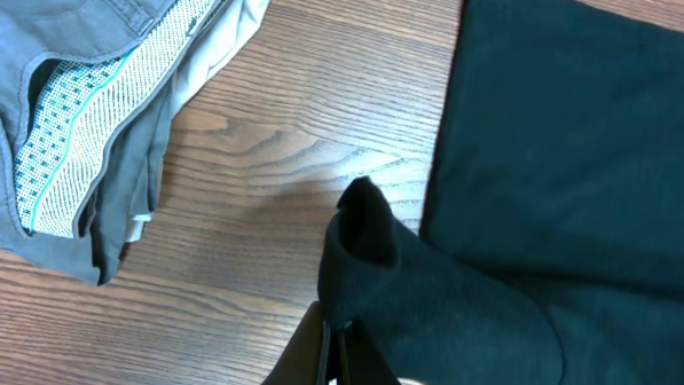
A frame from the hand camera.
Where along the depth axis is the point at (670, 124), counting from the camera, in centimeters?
The estimated depth of the point at (670, 124) from the camera is 31.3 centimeters.
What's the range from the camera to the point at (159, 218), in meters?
The camera is separated from the point at (159, 218) by 0.263 meters.
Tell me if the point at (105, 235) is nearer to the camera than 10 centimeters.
no
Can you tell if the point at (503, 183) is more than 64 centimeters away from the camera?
no
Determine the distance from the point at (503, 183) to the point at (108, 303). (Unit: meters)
Measured point to point, the point at (503, 183) and the point at (108, 303) are 0.307 meters apart.
